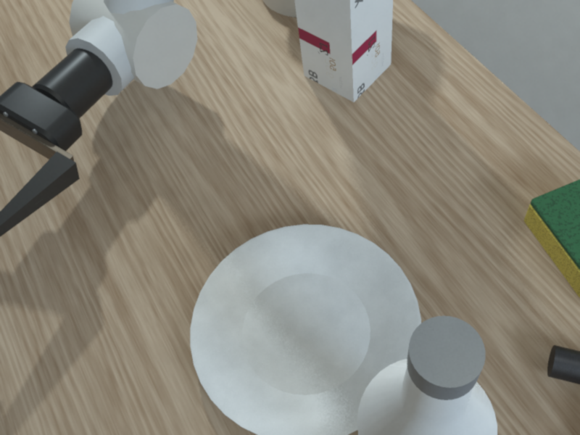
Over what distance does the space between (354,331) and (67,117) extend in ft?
1.11

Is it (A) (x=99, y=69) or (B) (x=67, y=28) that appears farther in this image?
(B) (x=67, y=28)

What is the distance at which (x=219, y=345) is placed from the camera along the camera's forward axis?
1.887 feet

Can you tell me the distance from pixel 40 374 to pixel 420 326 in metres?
0.45

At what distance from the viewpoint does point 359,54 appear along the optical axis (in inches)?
26.60

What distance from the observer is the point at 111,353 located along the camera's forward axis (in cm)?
59.6

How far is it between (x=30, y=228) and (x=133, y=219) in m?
0.11

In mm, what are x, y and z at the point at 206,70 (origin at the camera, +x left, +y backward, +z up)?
(102, -778, 179)

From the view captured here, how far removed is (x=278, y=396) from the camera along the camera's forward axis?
1.808 ft

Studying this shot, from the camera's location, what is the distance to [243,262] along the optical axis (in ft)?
2.01

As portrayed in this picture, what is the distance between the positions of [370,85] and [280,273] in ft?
0.85

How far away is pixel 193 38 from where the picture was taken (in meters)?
0.71

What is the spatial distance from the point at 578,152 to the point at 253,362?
39.4cm

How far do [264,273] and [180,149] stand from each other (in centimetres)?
19.4

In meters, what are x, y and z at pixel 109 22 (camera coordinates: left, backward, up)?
(0.186, -0.657, 0.201)

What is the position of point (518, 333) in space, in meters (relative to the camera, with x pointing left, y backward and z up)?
(-0.202, -0.563, -0.102)

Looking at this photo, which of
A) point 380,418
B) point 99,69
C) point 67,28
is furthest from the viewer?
point 67,28

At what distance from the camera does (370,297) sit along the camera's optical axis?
1.931ft

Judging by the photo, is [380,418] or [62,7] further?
[62,7]

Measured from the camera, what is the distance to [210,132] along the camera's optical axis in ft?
2.38

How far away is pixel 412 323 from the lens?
0.56 m

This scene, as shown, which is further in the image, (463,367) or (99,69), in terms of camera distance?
(99,69)

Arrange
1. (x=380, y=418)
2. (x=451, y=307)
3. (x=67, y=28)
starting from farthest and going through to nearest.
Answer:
(x=67, y=28)
(x=451, y=307)
(x=380, y=418)
